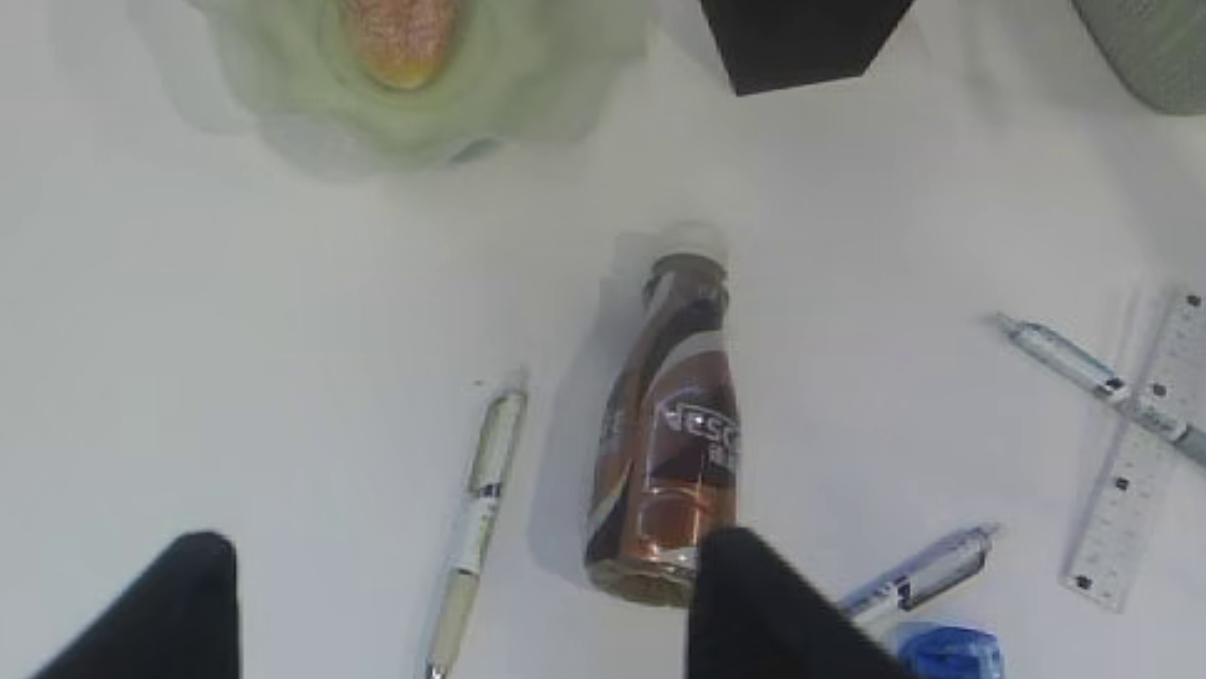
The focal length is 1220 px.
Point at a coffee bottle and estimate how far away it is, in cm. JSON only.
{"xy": [670, 434], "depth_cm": 48.5}
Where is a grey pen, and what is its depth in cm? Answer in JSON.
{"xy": [1040, 341], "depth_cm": 57.1}
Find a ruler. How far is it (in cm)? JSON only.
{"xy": [1132, 483], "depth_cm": 55.1}
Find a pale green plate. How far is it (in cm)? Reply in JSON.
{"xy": [558, 1], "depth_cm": 61.4}
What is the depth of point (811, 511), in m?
0.536
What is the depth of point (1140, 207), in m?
0.614
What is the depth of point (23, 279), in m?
0.549
